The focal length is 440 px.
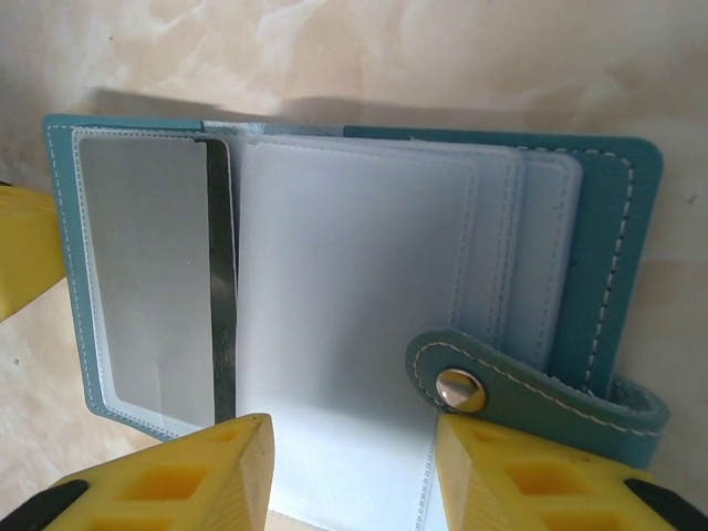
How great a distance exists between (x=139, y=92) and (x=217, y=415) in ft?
0.326

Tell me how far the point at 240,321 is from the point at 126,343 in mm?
52

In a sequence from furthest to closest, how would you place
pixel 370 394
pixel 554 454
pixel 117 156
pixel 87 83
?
pixel 87 83 → pixel 117 156 → pixel 370 394 → pixel 554 454

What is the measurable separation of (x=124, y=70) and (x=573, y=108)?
0.126 meters

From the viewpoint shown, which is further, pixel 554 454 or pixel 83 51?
pixel 83 51

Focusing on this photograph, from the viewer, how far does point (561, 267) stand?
2.87 inches

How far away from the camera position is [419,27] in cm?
8.5

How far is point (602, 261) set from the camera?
71 millimetres

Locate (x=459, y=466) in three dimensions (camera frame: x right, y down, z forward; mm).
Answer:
(19, 35, 77)

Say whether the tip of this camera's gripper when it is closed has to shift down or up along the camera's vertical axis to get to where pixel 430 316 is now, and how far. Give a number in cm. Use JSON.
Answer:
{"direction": "up", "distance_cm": 2.6}

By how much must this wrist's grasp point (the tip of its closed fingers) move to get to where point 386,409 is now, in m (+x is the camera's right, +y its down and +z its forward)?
(0.007, -0.004, 0.003)

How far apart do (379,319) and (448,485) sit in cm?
3.6

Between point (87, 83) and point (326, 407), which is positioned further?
point (87, 83)

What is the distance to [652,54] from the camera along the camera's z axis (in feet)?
0.224

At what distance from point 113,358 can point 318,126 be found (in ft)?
0.343

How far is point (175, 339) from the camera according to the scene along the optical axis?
128 mm

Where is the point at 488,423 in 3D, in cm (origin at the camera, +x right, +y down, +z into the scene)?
(2.6, 2.9, 8.3)

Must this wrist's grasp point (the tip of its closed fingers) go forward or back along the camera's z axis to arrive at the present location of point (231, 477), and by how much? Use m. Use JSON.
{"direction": "back", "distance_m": 0.028}

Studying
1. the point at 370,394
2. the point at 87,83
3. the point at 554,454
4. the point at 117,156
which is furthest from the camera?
the point at 87,83

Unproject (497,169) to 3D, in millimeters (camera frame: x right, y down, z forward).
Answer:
(24, -17, 74)

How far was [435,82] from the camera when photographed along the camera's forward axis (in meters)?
0.086

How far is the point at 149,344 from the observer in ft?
0.440

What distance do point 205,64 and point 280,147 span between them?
0.042 meters

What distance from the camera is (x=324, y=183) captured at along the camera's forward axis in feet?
0.295

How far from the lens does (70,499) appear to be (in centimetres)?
6.0

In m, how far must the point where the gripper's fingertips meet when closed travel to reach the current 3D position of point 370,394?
0.009
